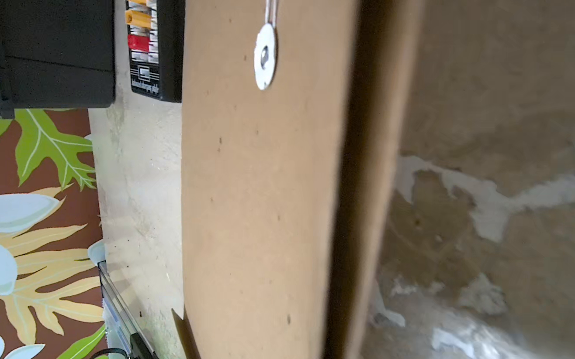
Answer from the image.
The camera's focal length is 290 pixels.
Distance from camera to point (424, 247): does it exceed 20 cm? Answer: Nope
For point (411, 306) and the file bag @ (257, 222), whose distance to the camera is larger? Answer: Probably the file bag @ (257, 222).
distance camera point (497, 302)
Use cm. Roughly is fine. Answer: Close to 9 cm.
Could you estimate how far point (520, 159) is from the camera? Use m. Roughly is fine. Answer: It's about 0.08 m away.
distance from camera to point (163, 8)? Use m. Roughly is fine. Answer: 0.22 m from the camera.
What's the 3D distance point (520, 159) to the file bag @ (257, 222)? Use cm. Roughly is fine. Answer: 13 cm
